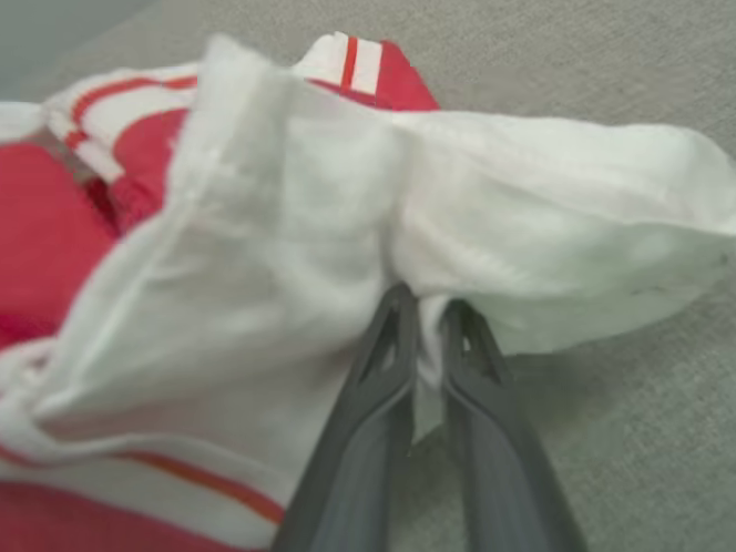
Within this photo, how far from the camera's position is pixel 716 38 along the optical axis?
0.180 m

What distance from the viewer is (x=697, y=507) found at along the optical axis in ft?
0.376

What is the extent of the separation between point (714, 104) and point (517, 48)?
0.077m

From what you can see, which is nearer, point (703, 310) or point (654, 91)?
point (703, 310)

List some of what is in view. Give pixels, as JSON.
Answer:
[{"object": "garment", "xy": [276, 254]}]

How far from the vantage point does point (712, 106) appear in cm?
16.4

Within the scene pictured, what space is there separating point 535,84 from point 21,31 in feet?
1.982

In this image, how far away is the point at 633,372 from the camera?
135 millimetres

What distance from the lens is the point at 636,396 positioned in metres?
0.132

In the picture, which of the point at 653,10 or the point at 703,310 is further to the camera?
the point at 653,10

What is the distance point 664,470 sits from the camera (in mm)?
121

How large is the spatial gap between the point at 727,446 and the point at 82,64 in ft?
1.215

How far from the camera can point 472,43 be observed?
0.217 metres

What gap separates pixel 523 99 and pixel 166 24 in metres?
0.238

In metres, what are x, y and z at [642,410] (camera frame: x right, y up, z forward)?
(0.067, -0.033, 0.129)

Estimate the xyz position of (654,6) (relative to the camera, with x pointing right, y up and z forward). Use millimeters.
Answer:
(112, 106, 199)

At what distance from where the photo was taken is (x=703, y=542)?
0.111 meters

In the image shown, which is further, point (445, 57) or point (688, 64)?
point (445, 57)
